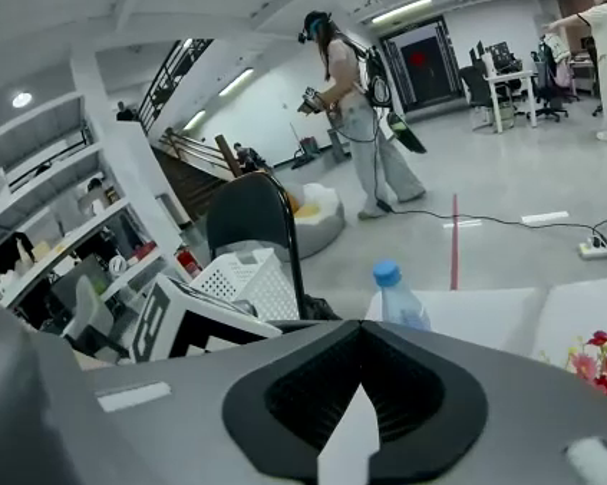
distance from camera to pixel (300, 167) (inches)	165.3
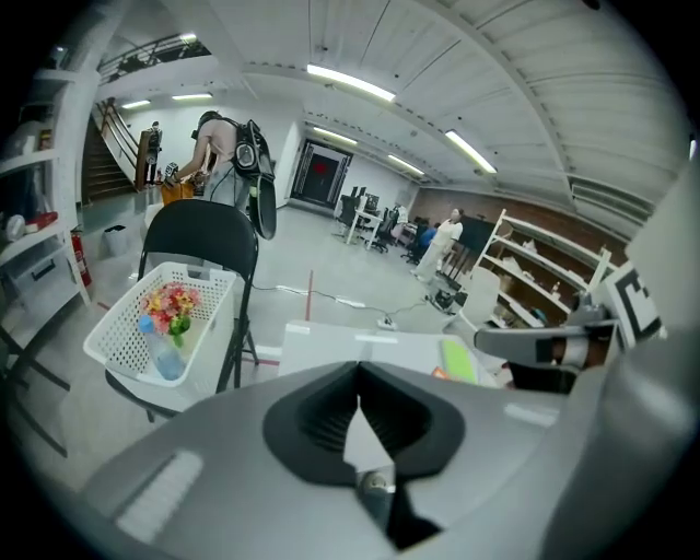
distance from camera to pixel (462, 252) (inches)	149.9
